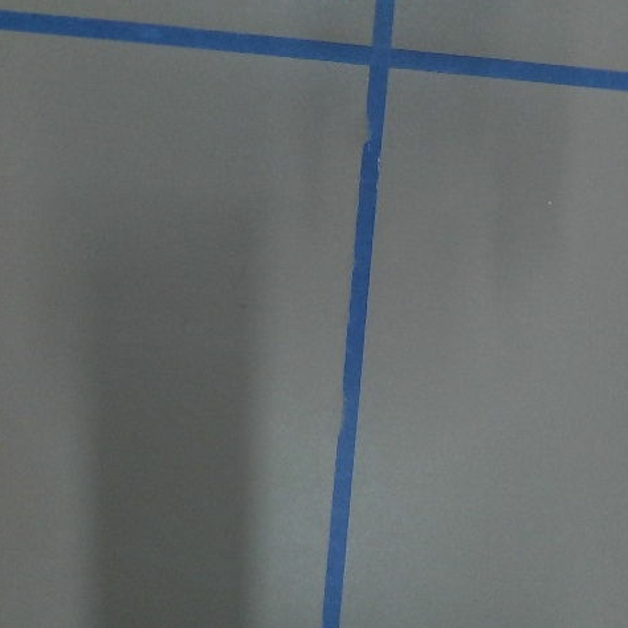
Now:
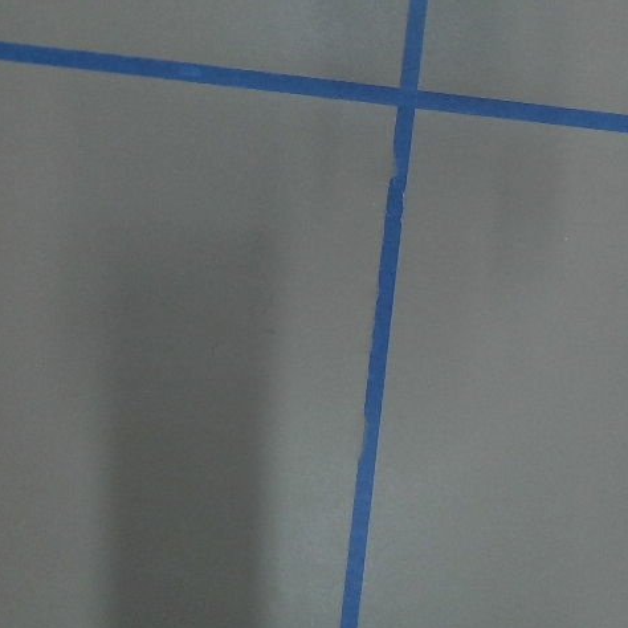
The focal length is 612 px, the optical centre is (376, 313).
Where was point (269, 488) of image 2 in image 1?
[246, 468]
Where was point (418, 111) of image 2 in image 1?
[391, 71]
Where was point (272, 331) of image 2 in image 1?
[244, 306]
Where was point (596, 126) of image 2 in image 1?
[580, 83]
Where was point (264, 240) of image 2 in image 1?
[233, 210]
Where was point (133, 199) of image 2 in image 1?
[94, 170]
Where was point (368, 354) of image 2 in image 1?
[346, 328]
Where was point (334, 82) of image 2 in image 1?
[302, 41]
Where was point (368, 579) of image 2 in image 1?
[351, 558]
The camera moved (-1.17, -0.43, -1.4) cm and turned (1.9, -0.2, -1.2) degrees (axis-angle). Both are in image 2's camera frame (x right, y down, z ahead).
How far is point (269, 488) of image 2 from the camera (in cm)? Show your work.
Match in image 1: (246, 468)
Lens distortion: small
Corrected for the turn = (246, 468) rotated by (-1.9, 0.2, 1.2) degrees = (244, 487)
Parallax in x = 244 - 269 = -25 px
Pixels from centre = 244 - 376 = -132 px
Depth = (focal length * move right - pixels from centre * move ahead) / parallax = (612 * (-1.17) - (-132) * (-1.4)) / (-25) = (-716.04 - 184.8) / (-25) = -900.84 / (-25) = 36.0 cm
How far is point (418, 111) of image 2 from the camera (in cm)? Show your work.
Match in image 1: (391, 71)
Lens distortion: small
Corrected for the turn = (391, 71) rotated by (-1.9, 0.2, 1.2) degrees = (398, 95)
Parallax in x = 398 - 418 = -20 px
Pixels from centre = 398 - 376 = 22 px
Depth = (focal length * move right - pixels from centre * move ahead) / parallax = (612 * (-1.17) - 22 * (-1.4)) / (-20) = (-716.04 - (-30.8)) / (-20) = -685.24 / (-20) = 34.3 cm
